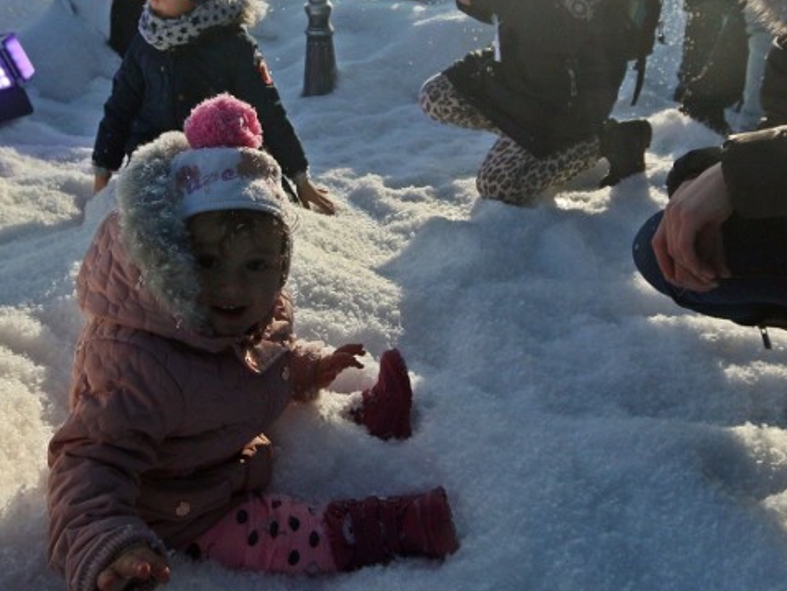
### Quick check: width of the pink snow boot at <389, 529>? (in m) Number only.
0.08

